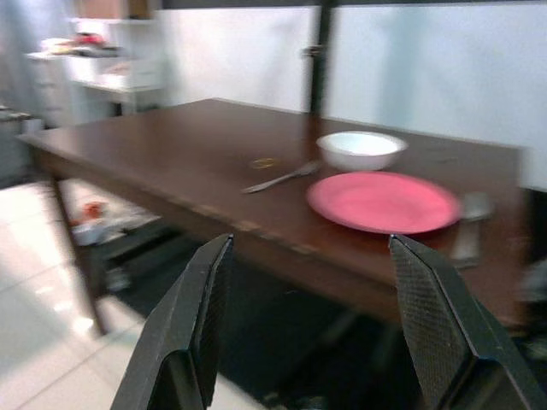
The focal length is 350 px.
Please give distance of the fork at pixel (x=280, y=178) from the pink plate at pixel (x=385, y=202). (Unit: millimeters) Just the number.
176
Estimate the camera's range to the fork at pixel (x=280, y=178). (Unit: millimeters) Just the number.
596
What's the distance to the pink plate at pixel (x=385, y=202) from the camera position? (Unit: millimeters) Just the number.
530
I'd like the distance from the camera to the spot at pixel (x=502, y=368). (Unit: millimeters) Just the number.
65
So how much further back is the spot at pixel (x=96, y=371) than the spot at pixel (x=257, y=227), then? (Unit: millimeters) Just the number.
639
